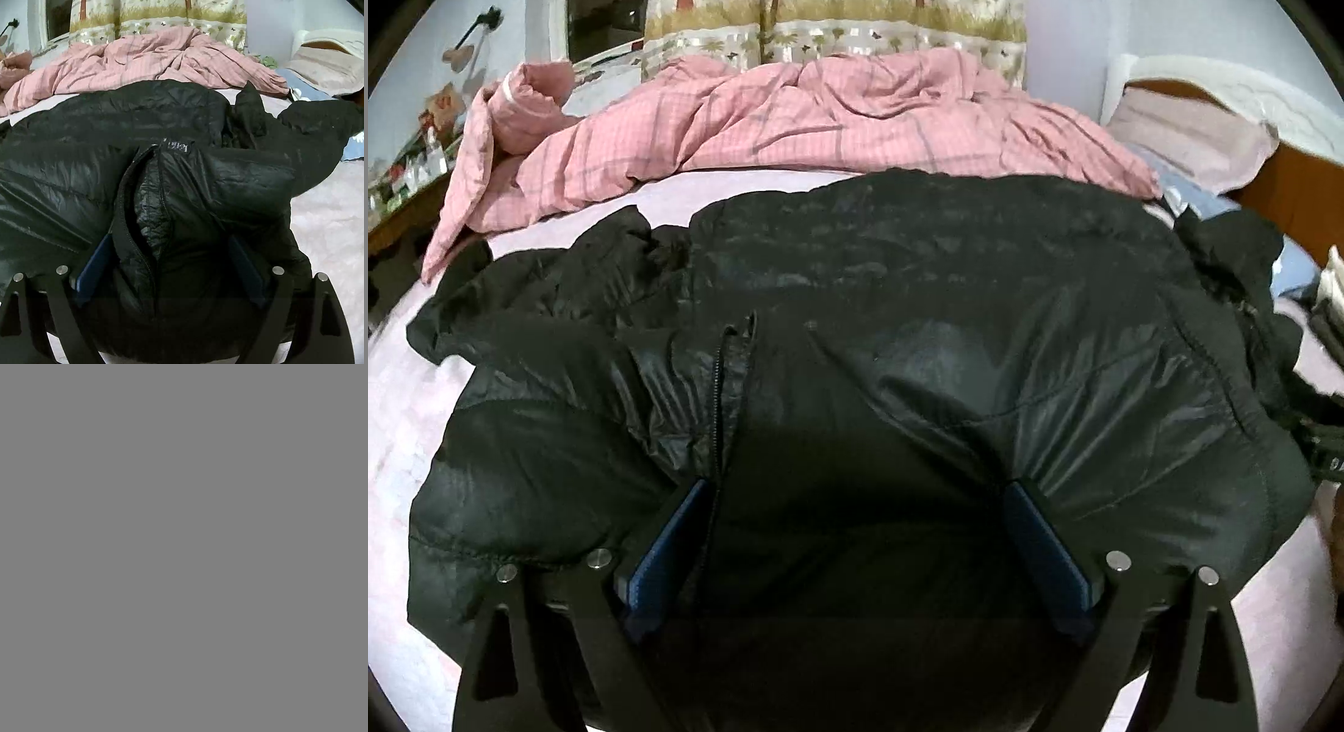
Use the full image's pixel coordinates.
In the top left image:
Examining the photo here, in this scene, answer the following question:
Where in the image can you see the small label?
(177, 147)

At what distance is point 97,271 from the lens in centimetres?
7.3

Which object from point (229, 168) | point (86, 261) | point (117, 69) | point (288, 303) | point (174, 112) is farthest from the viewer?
point (117, 69)

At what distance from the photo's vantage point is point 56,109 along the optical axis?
0.874 feet

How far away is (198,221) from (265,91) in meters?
0.493

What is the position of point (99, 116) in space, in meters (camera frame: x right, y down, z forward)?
(-0.132, -0.109, 0.242)

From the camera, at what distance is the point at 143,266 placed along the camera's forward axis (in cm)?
8.1

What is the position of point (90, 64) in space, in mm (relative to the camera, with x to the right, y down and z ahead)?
(-314, -428, 441)

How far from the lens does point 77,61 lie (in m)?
0.447

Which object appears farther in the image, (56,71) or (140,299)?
(56,71)

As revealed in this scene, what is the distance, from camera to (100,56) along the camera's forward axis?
1.632ft

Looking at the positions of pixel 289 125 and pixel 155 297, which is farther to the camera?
pixel 289 125

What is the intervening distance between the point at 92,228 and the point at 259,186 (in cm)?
11.0

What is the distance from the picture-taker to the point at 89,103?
261 millimetres

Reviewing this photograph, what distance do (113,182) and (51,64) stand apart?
0.748m

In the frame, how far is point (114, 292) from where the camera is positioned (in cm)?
7.2

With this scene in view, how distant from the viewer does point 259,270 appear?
6.8cm

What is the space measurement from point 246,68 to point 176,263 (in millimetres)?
507
